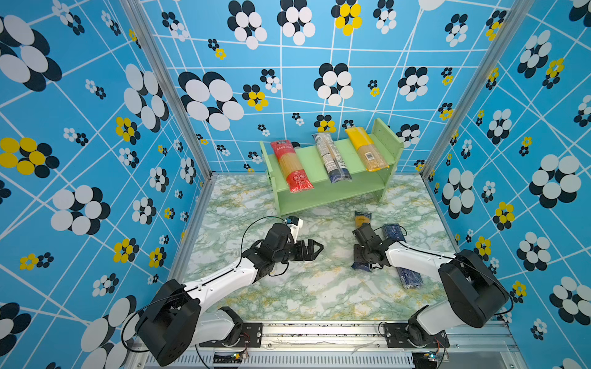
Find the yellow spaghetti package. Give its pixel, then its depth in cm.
(374, 161), 84.5 cm
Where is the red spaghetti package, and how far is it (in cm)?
(297, 180), 76.9 cm
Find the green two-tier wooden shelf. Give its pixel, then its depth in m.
(368, 186), 0.991 m
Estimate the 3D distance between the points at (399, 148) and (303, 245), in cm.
50.1
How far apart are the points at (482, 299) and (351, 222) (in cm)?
60.9
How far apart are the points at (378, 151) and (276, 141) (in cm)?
40.5
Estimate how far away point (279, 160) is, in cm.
86.2
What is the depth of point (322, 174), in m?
0.844
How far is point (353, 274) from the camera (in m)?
0.883
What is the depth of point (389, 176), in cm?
95.0
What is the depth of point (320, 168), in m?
0.867
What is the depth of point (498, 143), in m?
0.801
